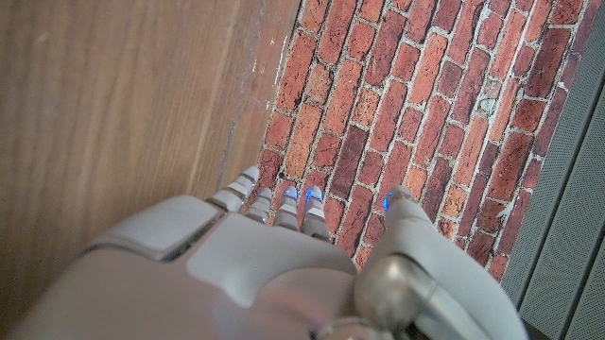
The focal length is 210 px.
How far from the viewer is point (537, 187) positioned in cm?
114.8

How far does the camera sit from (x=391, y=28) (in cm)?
55.9

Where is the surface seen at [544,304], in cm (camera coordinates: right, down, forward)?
(118.7, 58.8, 105.1)

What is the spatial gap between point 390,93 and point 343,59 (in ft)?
0.505

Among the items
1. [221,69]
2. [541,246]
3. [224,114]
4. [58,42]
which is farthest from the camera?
[541,246]

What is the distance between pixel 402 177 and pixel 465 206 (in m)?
0.221

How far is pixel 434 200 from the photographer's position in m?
0.613

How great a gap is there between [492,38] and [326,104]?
0.499 metres

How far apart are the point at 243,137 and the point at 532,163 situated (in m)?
0.804

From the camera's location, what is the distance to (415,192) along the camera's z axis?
60.5 centimetres

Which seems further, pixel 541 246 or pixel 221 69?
pixel 541 246

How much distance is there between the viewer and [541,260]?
110.5 cm

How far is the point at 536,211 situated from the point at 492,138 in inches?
35.86

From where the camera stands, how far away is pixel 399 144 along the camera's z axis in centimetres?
58.8

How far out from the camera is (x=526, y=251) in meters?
1.145

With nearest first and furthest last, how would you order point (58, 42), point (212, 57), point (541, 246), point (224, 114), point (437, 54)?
point (58, 42)
point (212, 57)
point (224, 114)
point (437, 54)
point (541, 246)

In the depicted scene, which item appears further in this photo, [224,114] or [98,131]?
[224,114]

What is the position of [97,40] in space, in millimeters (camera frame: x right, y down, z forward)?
(-96, -58, 96)

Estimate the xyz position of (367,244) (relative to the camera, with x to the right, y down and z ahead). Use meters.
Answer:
(0.176, 0.179, 0.608)

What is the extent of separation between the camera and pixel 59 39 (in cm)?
8.3

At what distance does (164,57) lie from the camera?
0.139 meters

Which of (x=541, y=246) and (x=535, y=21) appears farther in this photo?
(x=541, y=246)

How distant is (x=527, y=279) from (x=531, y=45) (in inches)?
44.97
